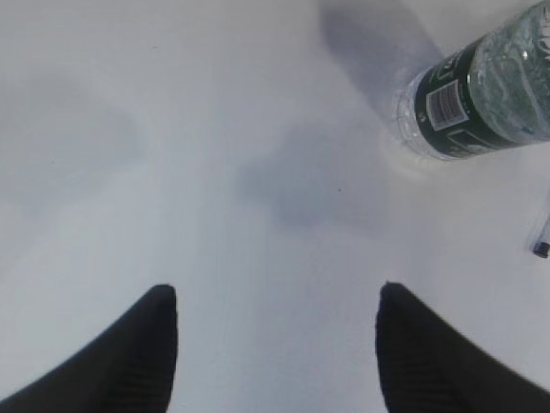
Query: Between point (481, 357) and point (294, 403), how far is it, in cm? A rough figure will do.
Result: 21
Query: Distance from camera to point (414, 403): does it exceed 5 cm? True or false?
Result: true
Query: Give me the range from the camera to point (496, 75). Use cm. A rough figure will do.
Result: 20
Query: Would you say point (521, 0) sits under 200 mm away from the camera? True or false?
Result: false
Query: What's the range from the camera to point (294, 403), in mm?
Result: 278
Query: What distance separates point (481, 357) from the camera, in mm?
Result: 86
